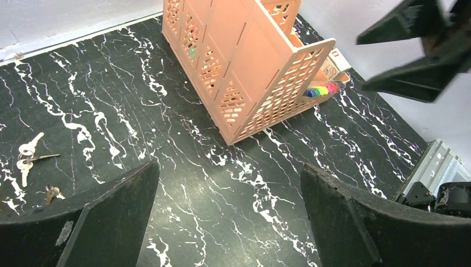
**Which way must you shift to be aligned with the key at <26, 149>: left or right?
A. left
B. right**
A

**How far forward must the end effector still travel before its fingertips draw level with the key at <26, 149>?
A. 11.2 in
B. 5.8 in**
B

